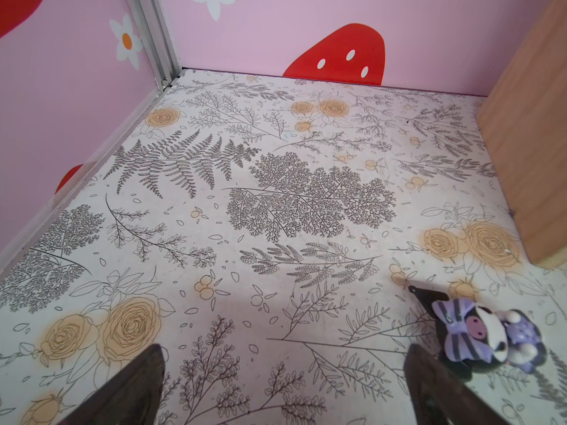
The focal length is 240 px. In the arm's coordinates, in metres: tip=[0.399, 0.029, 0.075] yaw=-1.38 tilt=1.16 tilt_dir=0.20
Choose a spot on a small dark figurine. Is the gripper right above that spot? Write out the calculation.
Small dark figurine: pixel (484, 339)
Where the gripper would land: (286, 385)
Offset right in the picture ≈ 0.107 m
Offset up in the picture ≈ 0.015 m
Picture right, in the arm's axes = (cos(yaw), sin(yaw)) = (cos(-1.38), sin(-1.38)) = (0.190, -0.982)
Picture up, in the arm's axes = (-sin(yaw), cos(yaw)) = (0.982, 0.190)
Move = offset right × picture right + offset up × picture up = 0.107 × (0.190, -0.982) + 0.015 × (0.982, 0.190) = (0.035, -0.102) m
Target = tip + move = (0.399, 0.029) + (0.035, -0.102) = (0.434, -0.073) m
Length of the move = √(0.035² + (-0.102)²) = 0.108 m
Lined up (within 0.02 m)? 0.108 ≥ 0.02, so no
